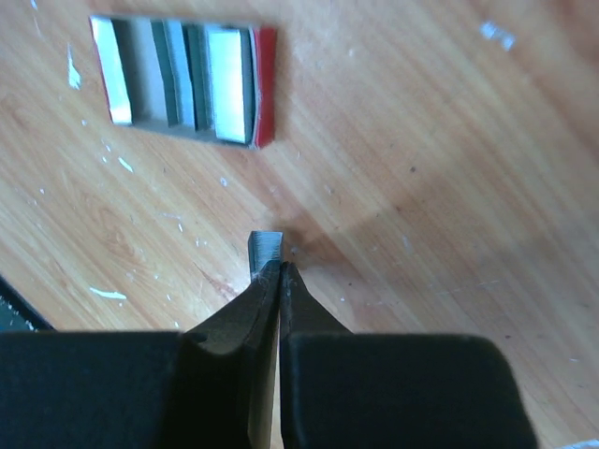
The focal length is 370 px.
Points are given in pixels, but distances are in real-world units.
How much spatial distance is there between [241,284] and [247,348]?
0.113 meters

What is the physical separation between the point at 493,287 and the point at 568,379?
45 mm

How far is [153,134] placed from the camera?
0.152 meters

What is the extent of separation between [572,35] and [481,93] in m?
0.021

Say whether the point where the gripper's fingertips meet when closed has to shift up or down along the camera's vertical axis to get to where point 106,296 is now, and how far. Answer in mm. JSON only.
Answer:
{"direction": "down", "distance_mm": 29}

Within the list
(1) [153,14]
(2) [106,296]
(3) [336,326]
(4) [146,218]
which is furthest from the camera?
(2) [106,296]

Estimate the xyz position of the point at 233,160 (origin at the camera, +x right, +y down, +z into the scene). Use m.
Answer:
(-0.025, -0.024, 0.141)

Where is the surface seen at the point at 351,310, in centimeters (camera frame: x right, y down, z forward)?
(2.3, 3.7, 15.3)

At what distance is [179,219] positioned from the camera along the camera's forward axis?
171 mm

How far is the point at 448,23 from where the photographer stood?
9.2cm

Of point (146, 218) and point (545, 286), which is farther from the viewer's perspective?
point (146, 218)

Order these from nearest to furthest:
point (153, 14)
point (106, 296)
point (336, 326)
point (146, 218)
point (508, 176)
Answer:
point (336, 326) → point (508, 176) → point (153, 14) → point (146, 218) → point (106, 296)

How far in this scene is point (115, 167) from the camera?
0.172m

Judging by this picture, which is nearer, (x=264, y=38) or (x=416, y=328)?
(x=264, y=38)

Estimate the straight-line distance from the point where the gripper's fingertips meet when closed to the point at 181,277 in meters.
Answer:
0.070

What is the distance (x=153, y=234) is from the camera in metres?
0.184

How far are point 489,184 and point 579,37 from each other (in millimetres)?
40

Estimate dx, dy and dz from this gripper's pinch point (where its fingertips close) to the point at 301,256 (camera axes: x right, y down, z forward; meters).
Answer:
(0.008, -0.005, 0.002)

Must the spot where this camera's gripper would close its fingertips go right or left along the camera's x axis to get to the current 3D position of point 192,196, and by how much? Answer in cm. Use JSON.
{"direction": "left", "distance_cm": 3.9}

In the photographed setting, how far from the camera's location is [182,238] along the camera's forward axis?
0.177 metres

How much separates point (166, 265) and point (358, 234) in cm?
11.1

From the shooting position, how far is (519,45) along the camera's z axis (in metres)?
0.088

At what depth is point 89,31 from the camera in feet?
0.459

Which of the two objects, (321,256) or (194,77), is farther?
(321,256)

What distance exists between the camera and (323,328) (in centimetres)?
8.2

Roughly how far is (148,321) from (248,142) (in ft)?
0.519

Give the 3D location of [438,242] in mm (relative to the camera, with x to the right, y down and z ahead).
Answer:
(48, 7, 123)
